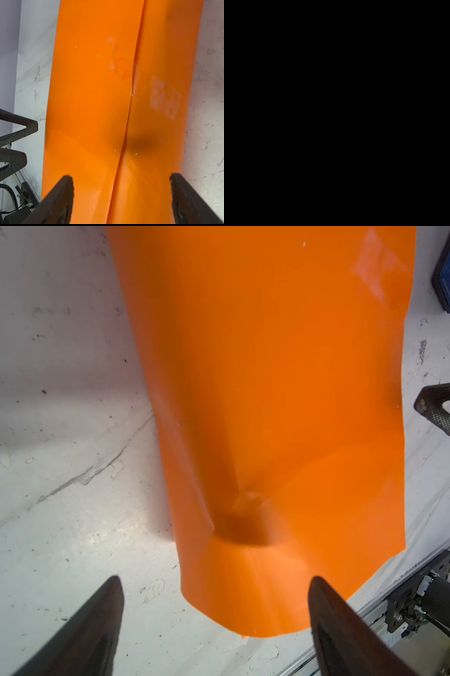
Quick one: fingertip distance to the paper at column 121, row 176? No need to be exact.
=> 1 in
